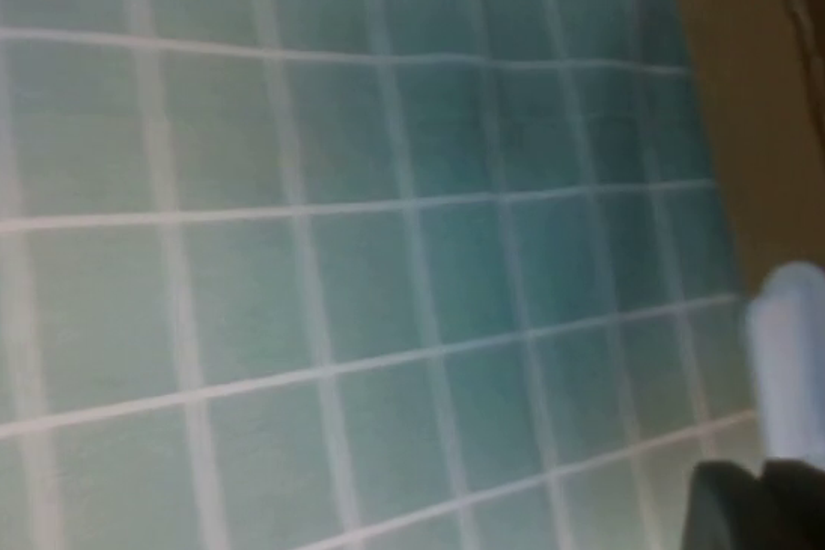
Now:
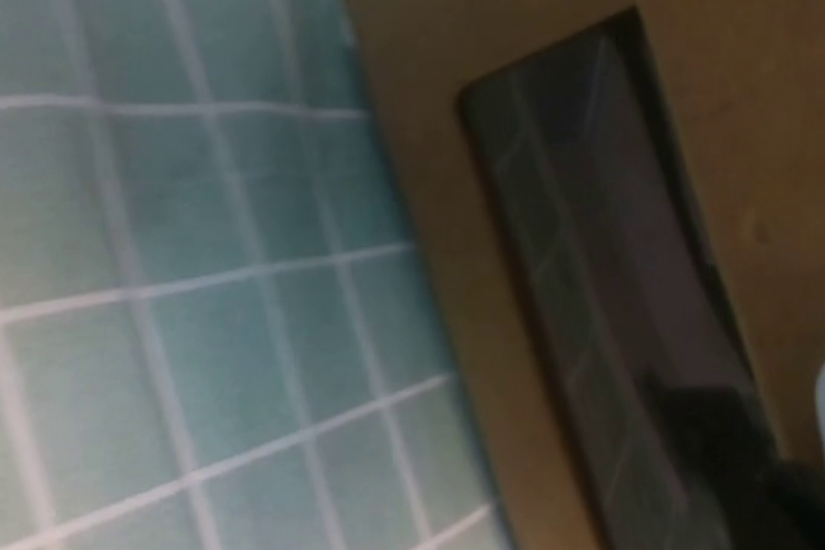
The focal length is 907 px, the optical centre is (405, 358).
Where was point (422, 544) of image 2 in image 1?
[696, 426]
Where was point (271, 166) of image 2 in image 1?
[607, 110]
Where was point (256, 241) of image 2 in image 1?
[589, 168]
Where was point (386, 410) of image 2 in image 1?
[679, 314]
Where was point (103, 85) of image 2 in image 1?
[493, 45]
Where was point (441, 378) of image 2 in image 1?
[730, 297]
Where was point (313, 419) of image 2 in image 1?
[620, 309]
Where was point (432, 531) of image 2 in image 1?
[707, 417]
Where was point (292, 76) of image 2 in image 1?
[633, 38]
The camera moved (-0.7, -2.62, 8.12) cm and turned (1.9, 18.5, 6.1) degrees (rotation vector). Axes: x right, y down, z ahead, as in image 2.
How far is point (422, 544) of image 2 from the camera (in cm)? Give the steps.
Same point in image 1: (696, 426)
Lens distortion: small
Corrected for the turn = (696, 426) rotated by (-1.9, -18.5, -6.1) degrees = (401, 438)
Disparity in y = 438 - 544 = -106 px
Pixels from centre = 438 - 358 = 80 px
Depth = (focal length * move down - pixels from centre * move ahead) / disparity = (907 * (-2.62) - 80 * 8.12) / (-106) = (-2376.34 - 649.6) / (-106) = -3025.94 / (-106) = 28.5 cm
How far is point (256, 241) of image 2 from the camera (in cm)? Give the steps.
Same point in image 1: (589, 168)
Lens distortion: small
Corrected for the turn = (589, 168) rotated by (-1.9, -18.5, -6.1) degrees = (274, 198)
Disparity in y = 198 - 241 = -43 px
Pixels from centre = 198 - 358 = -160 px
Depth = (focal length * move down - pixels from centre * move ahead) / disparity = (907 * (-2.62) - (-160) * 8.12) / (-43) = (-2376.34 - (-1299.2)) / (-43) = -1077.14 / (-43) = 25.0 cm
